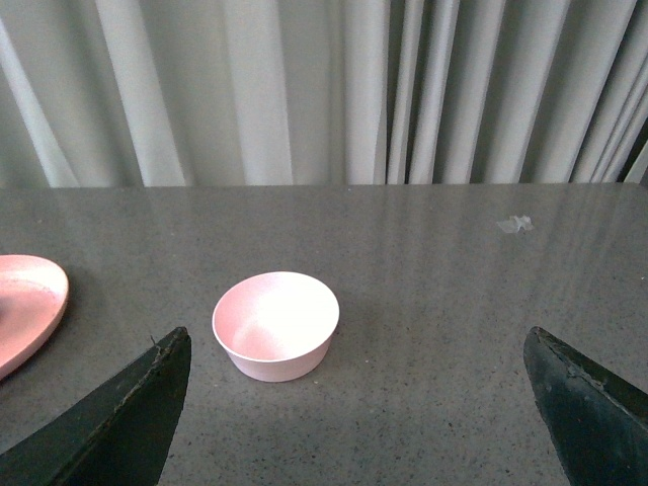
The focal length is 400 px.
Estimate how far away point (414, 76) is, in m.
0.601
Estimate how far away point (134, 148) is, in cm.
68.3
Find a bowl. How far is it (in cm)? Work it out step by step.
Position in the image: (275, 325)
Edge pixels: (235, 365), (319, 280)
Apparent span = sqrt((319 - 235)^2 + (365 - 280)^2) = 120 px
Physical span ≈ 11.6 cm
Distance = focal length * physical span / apparent span = 400 * 11.6 / 120 = 38.7 cm
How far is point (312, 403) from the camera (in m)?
0.346
